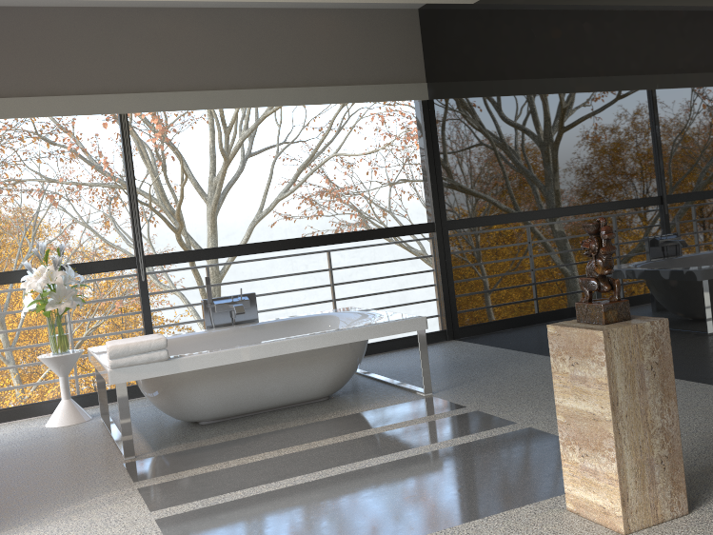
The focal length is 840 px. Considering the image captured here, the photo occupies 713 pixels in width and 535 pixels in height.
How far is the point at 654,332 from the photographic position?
9.44 ft

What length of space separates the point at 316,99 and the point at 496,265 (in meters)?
2.06

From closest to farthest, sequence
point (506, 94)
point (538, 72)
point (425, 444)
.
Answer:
point (425, 444) < point (538, 72) < point (506, 94)

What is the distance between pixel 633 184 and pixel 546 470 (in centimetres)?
225

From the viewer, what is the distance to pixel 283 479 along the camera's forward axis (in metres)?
4.00

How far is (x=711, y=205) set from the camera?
4573 mm

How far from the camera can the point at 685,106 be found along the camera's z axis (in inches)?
183

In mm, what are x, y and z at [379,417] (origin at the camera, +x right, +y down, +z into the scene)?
(137, 879, 4995)

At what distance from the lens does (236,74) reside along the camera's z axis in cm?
687

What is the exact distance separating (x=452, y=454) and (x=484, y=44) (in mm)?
3674

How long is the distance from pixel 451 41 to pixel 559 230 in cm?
206

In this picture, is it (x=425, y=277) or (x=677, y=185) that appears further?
(x=425, y=277)

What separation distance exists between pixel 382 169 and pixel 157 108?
133 inches

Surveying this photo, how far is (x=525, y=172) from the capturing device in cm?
622

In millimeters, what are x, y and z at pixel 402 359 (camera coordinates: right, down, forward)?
(376, 751, 6933)

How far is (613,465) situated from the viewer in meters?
2.84

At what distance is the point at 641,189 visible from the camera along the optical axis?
5.08 metres

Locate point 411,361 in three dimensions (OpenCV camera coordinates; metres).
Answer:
(0.44, 0.75, 6.79)

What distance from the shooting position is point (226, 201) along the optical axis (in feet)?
27.8

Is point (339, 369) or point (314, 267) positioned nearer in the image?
point (339, 369)

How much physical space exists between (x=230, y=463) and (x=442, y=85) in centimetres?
408

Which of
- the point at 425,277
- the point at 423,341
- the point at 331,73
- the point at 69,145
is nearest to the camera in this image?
the point at 423,341

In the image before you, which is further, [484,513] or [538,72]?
[538,72]
